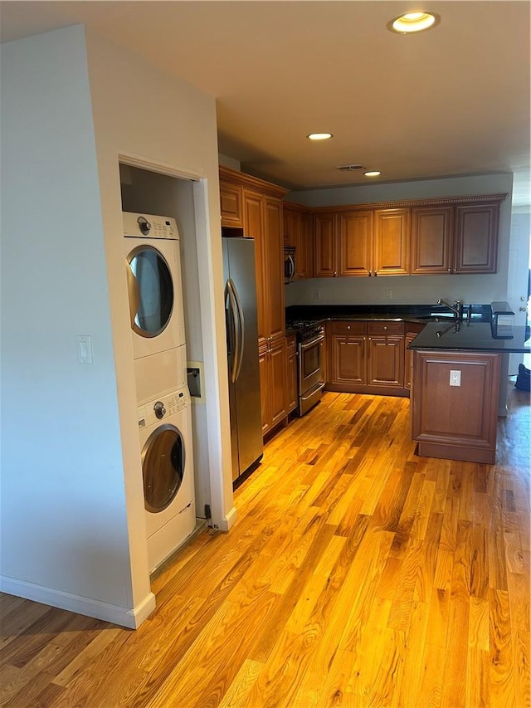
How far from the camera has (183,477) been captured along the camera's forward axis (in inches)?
114

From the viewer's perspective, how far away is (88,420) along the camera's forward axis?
2178 millimetres

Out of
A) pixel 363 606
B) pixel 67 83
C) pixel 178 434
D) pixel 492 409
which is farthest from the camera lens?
pixel 492 409

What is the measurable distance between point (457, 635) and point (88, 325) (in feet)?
6.73

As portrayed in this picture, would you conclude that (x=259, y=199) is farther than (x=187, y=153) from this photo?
Yes

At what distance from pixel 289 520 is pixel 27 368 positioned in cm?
182

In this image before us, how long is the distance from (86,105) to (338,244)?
456 centimetres

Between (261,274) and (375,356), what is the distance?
7.53ft

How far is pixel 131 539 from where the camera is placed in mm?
2223

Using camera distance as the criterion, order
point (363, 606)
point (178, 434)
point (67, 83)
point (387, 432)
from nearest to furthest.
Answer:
point (67, 83) → point (363, 606) → point (178, 434) → point (387, 432)

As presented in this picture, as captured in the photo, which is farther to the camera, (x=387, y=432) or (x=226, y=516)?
(x=387, y=432)

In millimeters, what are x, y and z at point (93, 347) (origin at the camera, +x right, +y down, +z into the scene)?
(-718, -28, 2102)

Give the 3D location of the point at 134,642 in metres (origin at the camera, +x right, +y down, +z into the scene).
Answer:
(-0.57, 1.25, 2.18)

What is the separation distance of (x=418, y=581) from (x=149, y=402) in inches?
64.1

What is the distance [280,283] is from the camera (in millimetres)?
4617

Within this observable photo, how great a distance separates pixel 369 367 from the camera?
6.00 meters

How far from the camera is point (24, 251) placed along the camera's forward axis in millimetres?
2164

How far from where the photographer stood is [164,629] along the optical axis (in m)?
2.25

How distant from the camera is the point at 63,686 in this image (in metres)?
1.96

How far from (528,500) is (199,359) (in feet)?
7.78

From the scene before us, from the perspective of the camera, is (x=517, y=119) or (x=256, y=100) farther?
(x=517, y=119)

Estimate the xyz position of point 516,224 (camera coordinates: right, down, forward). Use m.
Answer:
(3.62, -1.87, 7.26)

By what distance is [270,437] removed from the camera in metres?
4.67
